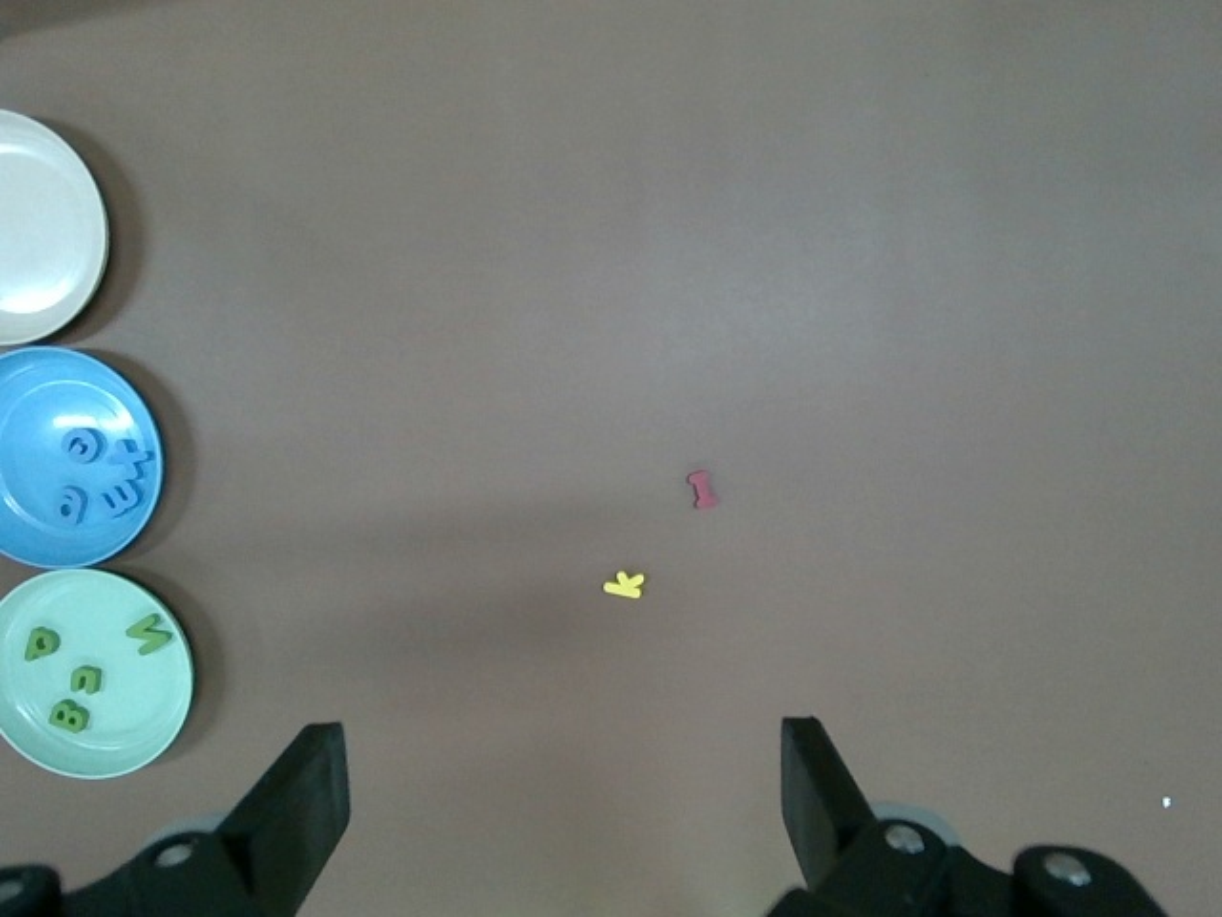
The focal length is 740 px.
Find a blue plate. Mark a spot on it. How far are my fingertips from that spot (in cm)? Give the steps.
Where the fingertips would meet: at (566, 730), depth: about 16.4 cm
Blue plate: at (83, 467), depth: about 66.0 cm
Ahead = object depth - fingertip depth = 66.0 - 16.4 = 49.6 cm
Right of the fingertips: about -47.0 cm
Down from the fingertips: about -5.5 cm
Distance = sqrt(ahead^2 + right^2 + down^2) = sqrt(49.6^2 + (-47.0)^2 + (-5.5)^2) = 68.6 cm
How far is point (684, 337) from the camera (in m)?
0.640
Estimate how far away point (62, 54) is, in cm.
63.8
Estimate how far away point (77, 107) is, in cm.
64.2
